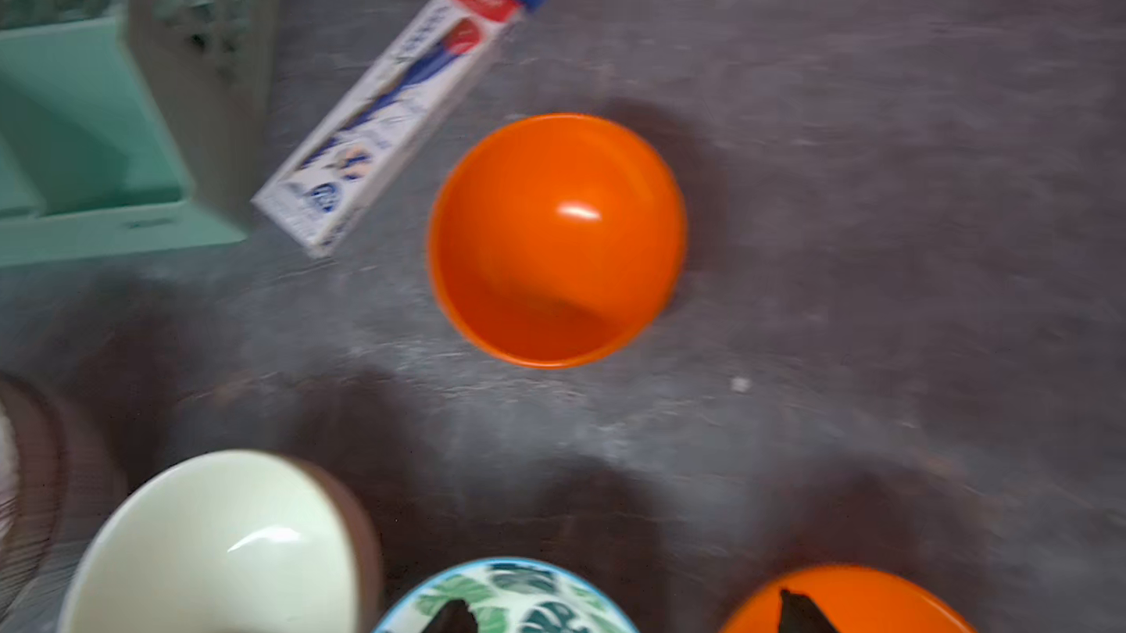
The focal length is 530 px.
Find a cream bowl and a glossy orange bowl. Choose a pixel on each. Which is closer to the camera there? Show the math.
Cream bowl: at (218, 615), depth ≈ 22.7 cm
Glossy orange bowl: at (557, 224), depth ≈ 27.4 cm
Depths: 22.7 < 27.4
Closer to the camera: cream bowl
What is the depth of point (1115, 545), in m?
0.234
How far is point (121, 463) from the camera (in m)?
0.276
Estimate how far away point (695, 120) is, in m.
0.303
